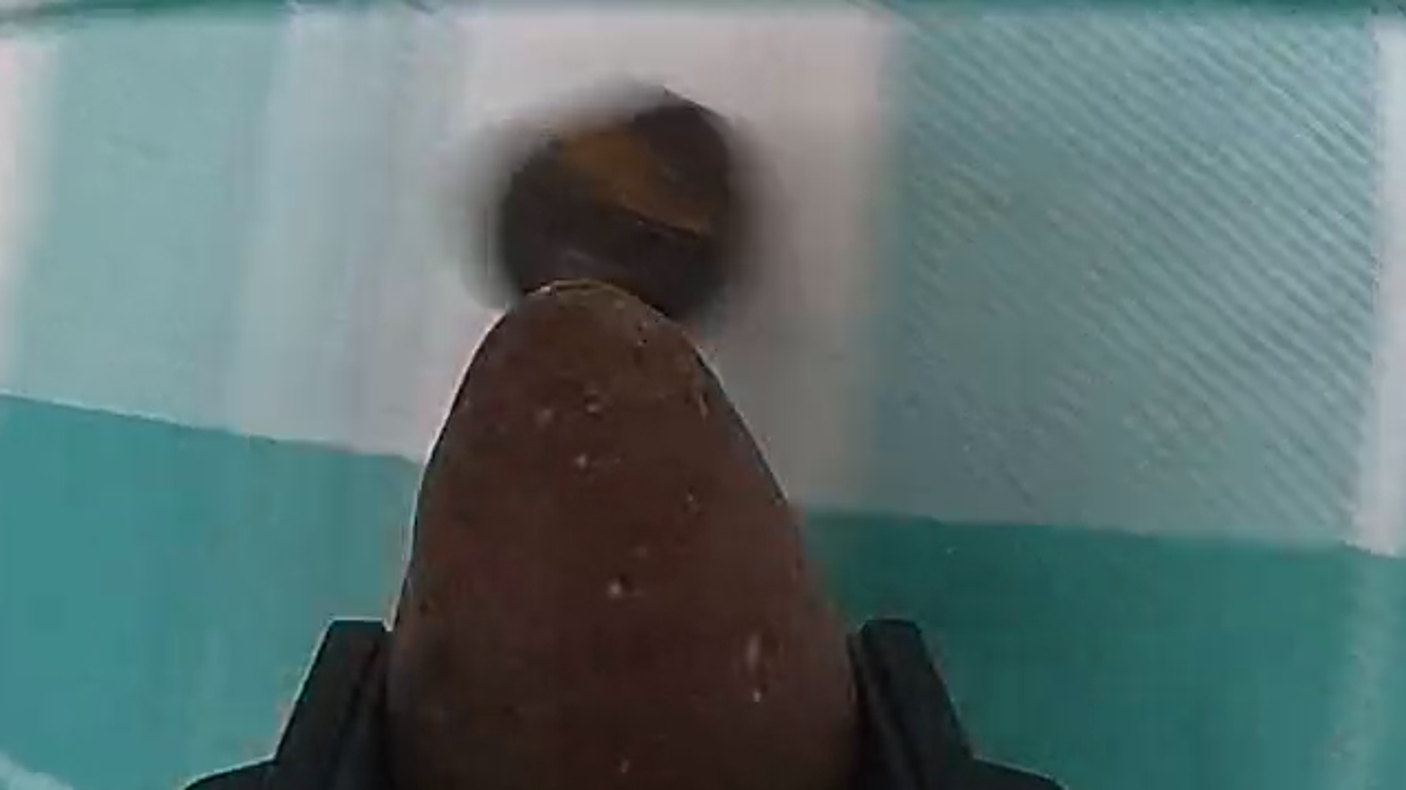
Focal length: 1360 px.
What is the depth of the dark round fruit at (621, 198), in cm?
19.2
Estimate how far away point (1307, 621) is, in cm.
16.8
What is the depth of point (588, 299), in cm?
12.1
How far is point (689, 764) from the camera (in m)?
0.098
